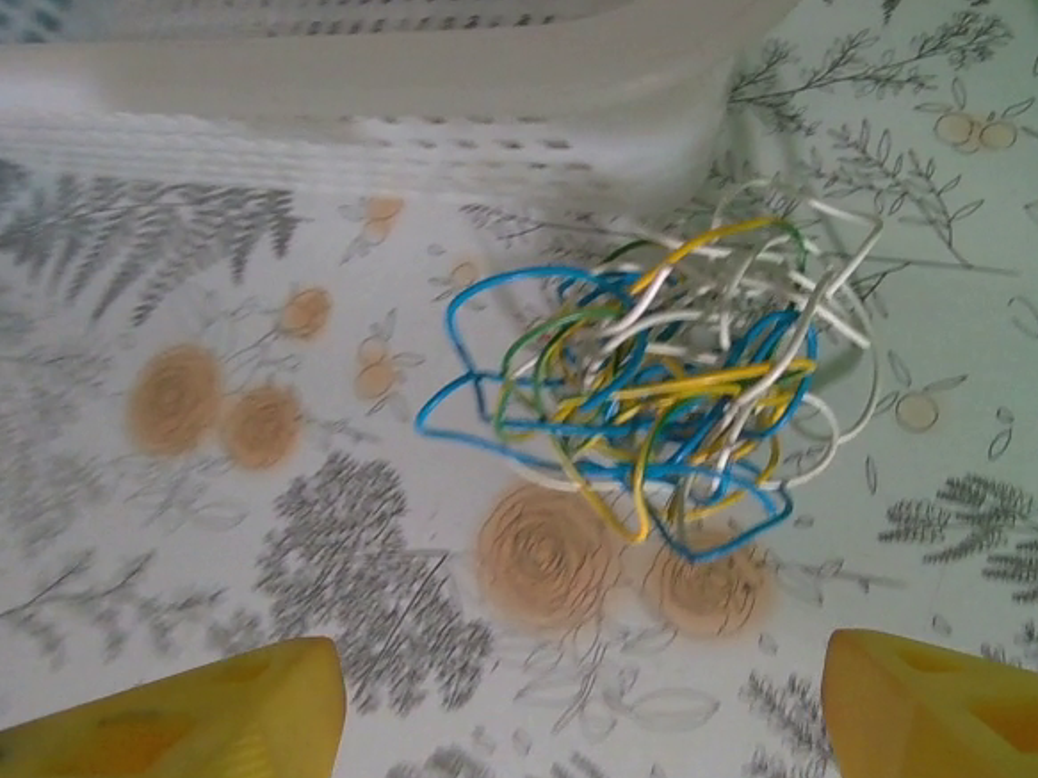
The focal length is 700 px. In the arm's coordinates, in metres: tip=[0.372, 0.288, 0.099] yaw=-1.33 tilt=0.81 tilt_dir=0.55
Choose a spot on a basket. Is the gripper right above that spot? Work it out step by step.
Basket: pixel (446, 86)
Going straight down, the gripper lands at: (686, 654)
Error right in the picture ≈ -0.010 m
Error up in the picture ≈ 0.077 m
Picture right, in the arm's axes = (cos(yaw), sin(yaw)) = (cos(-1.33), sin(-1.33)) = (0.238, -0.971)
Picture up, in the arm's axes = (-sin(yaw), cos(yaw)) = (0.971, 0.238)
Move = error right × picture right + error up × picture up = -0.010 × (0.238, -0.971) + 0.077 × (0.971, 0.238) = (0.072, 0.028) m
New position = tip + move = (0.372, 0.288) + (0.072, 0.028) = (0.444, 0.316) m
Distance to move = √(0.072² + 0.028²) = 0.077 m
Lined up (within 0.02 m)? 0.077 ≥ 0.02, so no
